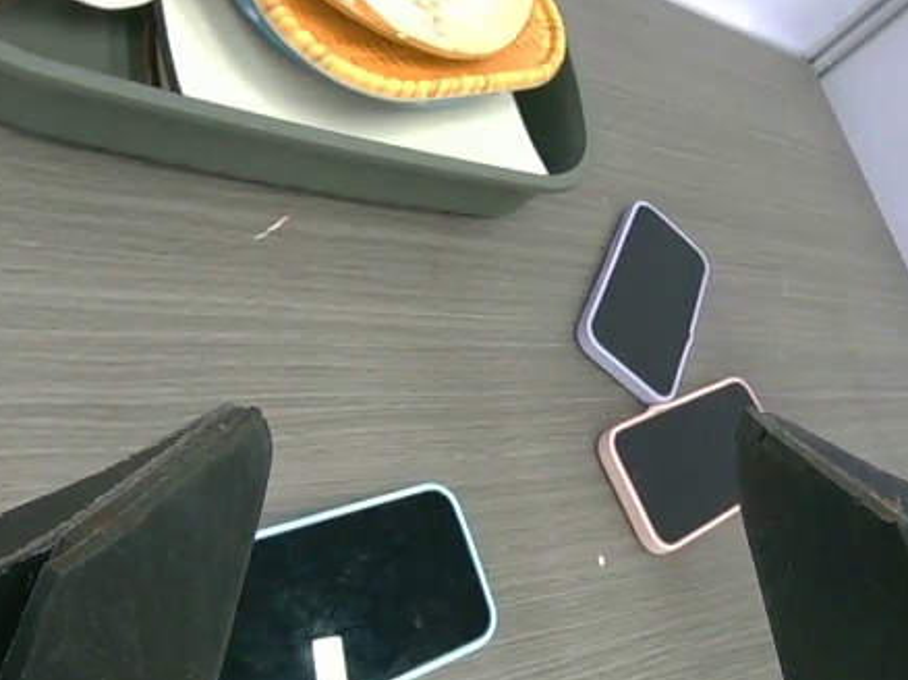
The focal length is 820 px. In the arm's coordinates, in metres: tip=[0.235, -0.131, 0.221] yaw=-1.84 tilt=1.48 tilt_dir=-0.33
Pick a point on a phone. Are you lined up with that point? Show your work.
Phone: at (365, 593)
Going straight down, the gripper lands at: (186, 653)
Offset right in the image: about 0.065 m
Offset up in the image: about 0.029 m
Image right, in the arm's axes = (cos(yaw), sin(yaw)) = (cos(-1.84), sin(-1.84)) = (-0.266, -0.964)
Image up, in the arm's axes = (-sin(yaw), cos(yaw)) = (0.964, -0.266)
Move = offset right * image right + offset up * image up = 0.065 * (-0.266, -0.964) + 0.029 * (0.964, -0.266) = (0.011, -0.070) m
New position = tip + move = (0.235, -0.131) + (0.011, -0.070) = (0.246, -0.201) m
Length of the move = sqrt(0.011^2 + (-0.070)^2) = 0.071 m
Lined up (within 0.02 m)? 0.071 >= 0.02, so no
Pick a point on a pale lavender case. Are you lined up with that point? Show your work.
Pale lavender case: at (596, 351)
Going straight down, the gripper lands at: (186, 653)
Offset right in the image: about 0.194 m
Offset up in the image: about 0.192 m
Image right, in the arm's axes = (cos(yaw), sin(yaw)) = (cos(-1.84), sin(-1.84)) = (-0.266, -0.964)
Image up, in the arm's axes = (-sin(yaw), cos(yaw)) = (0.964, -0.266)
Move = offset right * image right + offset up * image up = 0.194 * (-0.266, -0.964) + 0.192 * (0.964, -0.266) = (0.133, -0.238) m
New position = tip + move = (0.235, -0.131) + (0.133, -0.238) = (0.368, -0.369) m
Length of the move = sqrt(0.133^2 + (-0.238)^2) = 0.273 m
Lined up (within 0.02 m)? 0.273 >= 0.02, so no
